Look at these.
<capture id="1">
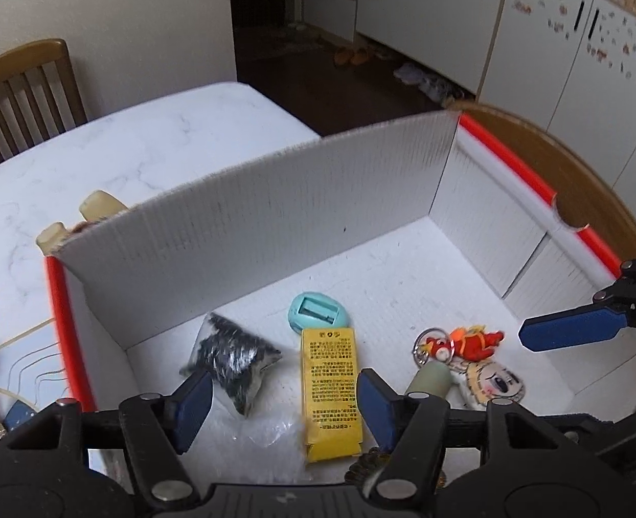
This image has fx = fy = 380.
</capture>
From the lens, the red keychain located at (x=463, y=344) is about 23 centimetres away.
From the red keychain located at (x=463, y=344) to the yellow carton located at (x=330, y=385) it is 9 centimetres.
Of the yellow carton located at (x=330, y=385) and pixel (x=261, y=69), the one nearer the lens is the yellow carton located at (x=330, y=385).
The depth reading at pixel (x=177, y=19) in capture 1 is 93 centimetres.
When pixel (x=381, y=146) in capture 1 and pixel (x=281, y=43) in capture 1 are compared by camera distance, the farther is pixel (x=281, y=43) in capture 1.
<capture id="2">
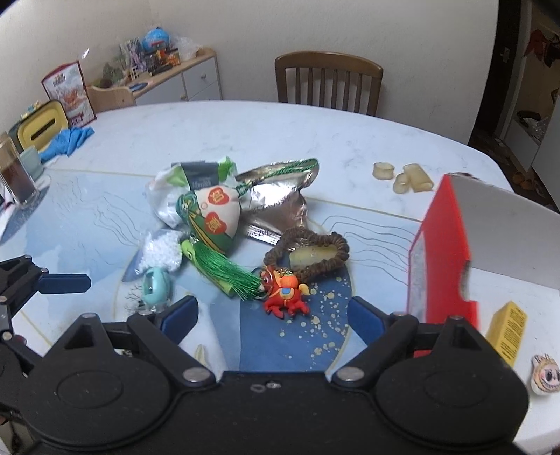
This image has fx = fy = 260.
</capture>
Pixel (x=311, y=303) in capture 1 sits 25 centimetres from the camera.
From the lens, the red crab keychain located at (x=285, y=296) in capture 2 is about 22 centimetres away.
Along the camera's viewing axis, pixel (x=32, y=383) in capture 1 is 21 centimetres out.
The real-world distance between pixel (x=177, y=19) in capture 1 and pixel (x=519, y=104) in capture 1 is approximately 148 centimetres.
